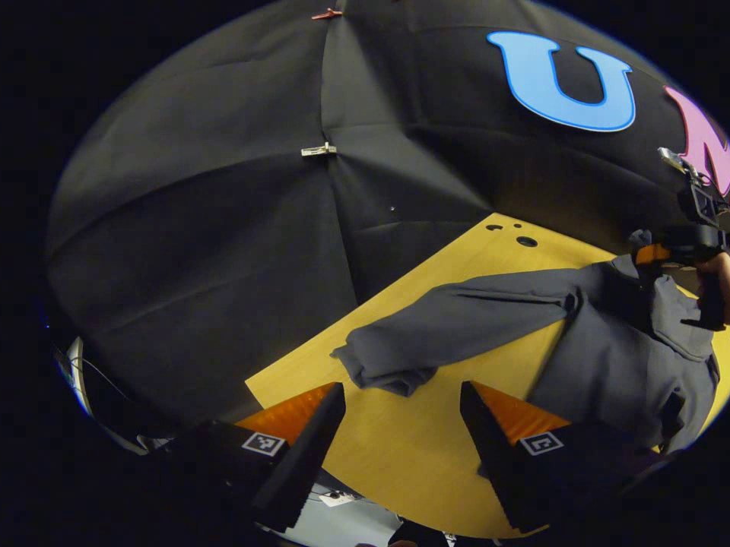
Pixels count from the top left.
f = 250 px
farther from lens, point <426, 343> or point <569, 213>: point <569, 213>
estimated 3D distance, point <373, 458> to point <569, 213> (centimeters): 69.6
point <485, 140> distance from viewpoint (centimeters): 46.6
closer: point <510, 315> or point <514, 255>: point <510, 315>
